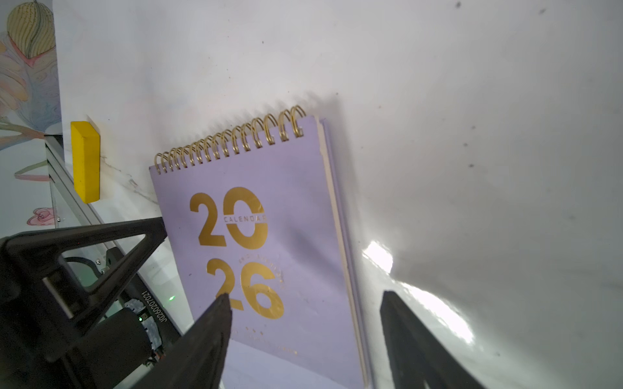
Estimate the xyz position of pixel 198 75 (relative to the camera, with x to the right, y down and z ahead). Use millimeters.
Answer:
(-66, -65, 137)

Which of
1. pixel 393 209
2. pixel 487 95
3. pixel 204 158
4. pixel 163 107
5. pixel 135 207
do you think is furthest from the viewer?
pixel 135 207

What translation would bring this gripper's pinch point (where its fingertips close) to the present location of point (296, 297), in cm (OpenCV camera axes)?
(-0.5, 0.8, 2.9)

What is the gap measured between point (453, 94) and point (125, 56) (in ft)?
0.763

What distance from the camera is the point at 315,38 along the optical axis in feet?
0.318

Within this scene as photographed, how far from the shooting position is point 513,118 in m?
0.071

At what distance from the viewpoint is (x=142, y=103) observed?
0.583 ft

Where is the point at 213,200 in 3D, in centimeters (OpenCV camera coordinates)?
(-5.8, 0.8, 13.8)

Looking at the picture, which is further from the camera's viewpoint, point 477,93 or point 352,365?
point 352,365

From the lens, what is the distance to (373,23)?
8.4 cm

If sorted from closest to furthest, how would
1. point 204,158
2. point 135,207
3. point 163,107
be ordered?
point 204,158 → point 163,107 → point 135,207

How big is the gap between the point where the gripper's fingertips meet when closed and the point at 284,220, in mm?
41

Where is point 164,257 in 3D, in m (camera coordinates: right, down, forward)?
(-0.143, 0.068, 0.222)

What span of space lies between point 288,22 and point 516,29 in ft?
0.277

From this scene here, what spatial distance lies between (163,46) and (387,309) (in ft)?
0.658

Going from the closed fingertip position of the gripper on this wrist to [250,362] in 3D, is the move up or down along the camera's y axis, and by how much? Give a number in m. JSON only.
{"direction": "down", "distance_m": 0.081}

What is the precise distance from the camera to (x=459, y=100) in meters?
0.077

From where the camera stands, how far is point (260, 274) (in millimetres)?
134

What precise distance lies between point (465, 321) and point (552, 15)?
10.5 cm

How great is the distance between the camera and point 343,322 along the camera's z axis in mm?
113

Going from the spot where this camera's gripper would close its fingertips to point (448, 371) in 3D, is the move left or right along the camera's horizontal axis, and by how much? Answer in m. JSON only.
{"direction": "right", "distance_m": 0.039}

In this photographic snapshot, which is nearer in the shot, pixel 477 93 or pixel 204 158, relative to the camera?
pixel 477 93

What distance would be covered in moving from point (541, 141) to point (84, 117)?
371mm

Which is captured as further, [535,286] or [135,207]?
[135,207]

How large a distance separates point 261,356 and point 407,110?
0.596 ft

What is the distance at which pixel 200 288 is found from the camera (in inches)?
6.74

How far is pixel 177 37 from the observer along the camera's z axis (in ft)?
0.459
